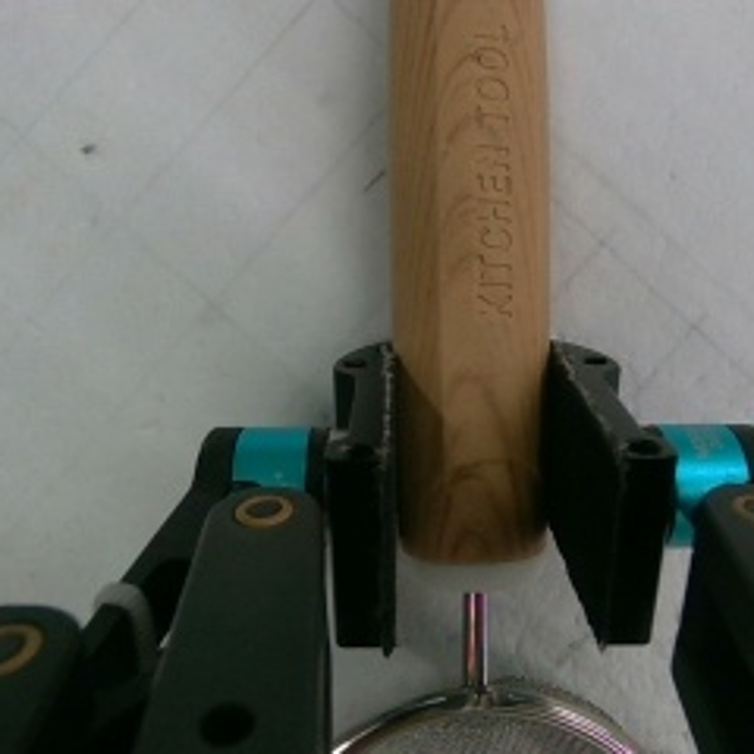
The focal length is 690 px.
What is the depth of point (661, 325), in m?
0.11
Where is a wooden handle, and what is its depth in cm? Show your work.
Pixel: (466, 42)
Edge pixels: (394, 282), (548, 282)
Size in the image = 548 - 394 = 154 px
Real size ≈ 2.0 cm
Distance from the camera = focal length * real size / size in the image = 690 * 2.0 / 154 = 9.0 cm
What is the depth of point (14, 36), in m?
0.10
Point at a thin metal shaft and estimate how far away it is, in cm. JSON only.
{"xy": [475, 601], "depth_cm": 9.2}
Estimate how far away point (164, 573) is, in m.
0.07
